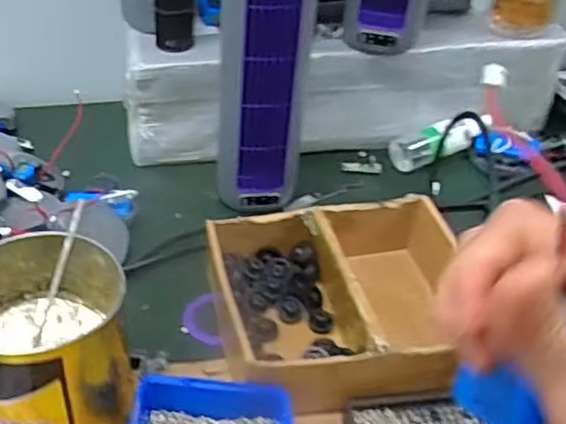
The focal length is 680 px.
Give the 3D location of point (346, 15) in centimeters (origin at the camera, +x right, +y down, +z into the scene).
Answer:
(6.8, -21.5, 75.6)

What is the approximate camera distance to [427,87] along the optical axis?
81.4cm

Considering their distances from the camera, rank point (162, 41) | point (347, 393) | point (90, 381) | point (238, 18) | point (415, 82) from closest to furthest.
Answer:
point (90, 381)
point (347, 393)
point (238, 18)
point (162, 41)
point (415, 82)

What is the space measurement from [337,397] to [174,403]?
0.13 m

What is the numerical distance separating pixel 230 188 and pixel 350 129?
0.20 m

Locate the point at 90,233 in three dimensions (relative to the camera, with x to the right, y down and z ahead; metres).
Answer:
(-0.181, 0.020, 0.626)

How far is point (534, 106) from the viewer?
2.846 feet

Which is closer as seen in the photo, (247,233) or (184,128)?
(247,233)

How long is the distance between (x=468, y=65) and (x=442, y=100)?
0.159ft

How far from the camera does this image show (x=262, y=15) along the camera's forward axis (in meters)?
0.59

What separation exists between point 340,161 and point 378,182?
53 mm

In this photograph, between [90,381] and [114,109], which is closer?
[90,381]

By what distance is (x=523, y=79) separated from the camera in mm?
843

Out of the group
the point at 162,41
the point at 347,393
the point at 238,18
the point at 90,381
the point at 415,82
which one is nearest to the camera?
the point at 90,381

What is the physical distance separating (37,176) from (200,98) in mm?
195

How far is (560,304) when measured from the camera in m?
0.21

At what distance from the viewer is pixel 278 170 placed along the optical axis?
0.69 metres

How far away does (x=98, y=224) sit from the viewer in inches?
24.97

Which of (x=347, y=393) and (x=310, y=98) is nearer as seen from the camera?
(x=347, y=393)

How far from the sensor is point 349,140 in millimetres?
834

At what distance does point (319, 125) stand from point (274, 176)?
0.15 m

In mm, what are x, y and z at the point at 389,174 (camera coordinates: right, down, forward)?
(120, -43, 799)

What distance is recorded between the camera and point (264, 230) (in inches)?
24.01
